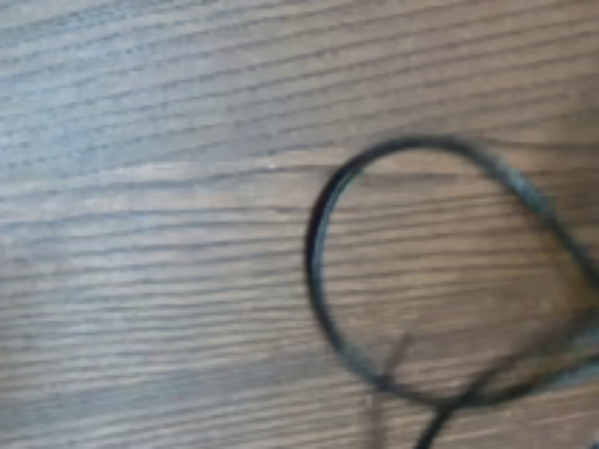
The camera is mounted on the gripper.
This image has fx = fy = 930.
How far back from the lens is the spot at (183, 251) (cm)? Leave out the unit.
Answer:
32.2
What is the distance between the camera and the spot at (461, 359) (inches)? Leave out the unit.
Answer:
14.6
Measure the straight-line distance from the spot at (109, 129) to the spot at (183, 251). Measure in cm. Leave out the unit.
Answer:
5.0
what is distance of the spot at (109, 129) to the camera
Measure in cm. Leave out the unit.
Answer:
31.0
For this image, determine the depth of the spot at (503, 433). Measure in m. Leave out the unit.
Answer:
0.381
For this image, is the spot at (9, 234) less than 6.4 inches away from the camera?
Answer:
nope
